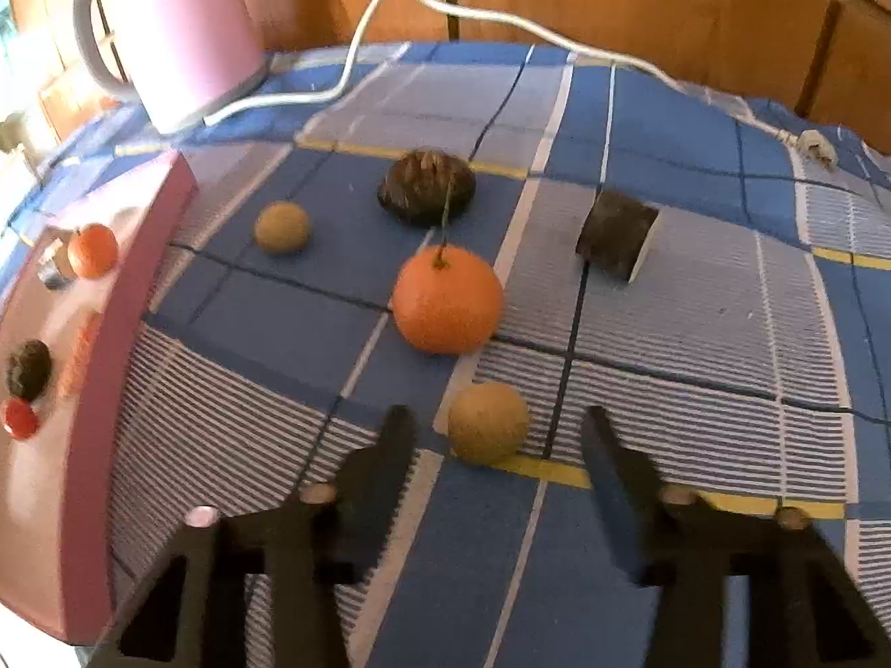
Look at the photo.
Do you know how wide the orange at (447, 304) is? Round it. 4cm
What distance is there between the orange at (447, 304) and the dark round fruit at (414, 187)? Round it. 8cm
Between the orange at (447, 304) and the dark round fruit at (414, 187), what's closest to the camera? The orange
